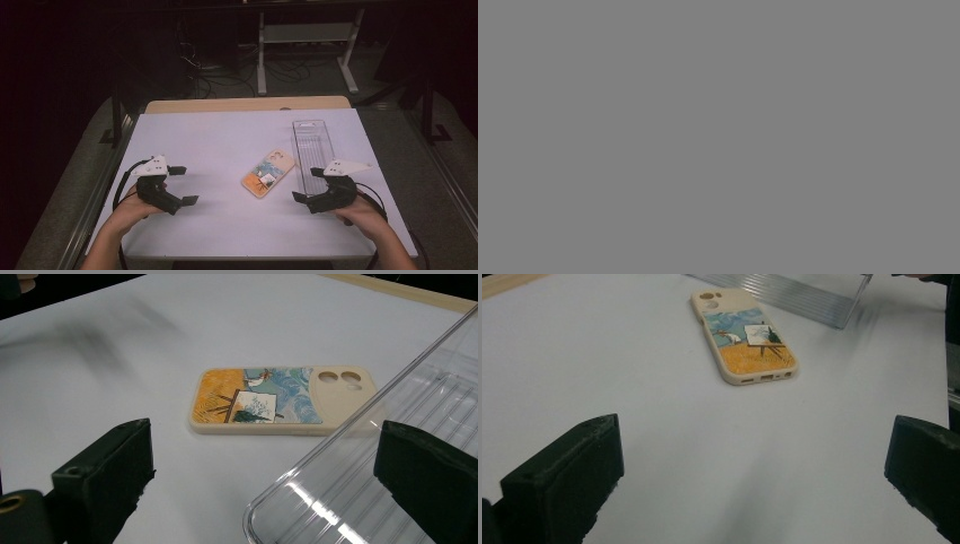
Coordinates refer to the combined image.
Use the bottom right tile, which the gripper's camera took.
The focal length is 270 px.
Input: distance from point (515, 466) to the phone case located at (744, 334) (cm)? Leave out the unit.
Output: 23.2
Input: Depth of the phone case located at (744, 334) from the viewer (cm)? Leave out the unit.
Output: 29.3
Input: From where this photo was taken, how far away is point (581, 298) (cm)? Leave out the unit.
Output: 33.4
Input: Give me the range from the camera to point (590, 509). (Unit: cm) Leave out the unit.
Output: 7.2
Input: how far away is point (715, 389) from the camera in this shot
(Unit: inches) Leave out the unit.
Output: 10.1
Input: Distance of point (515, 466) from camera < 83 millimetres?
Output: Nope
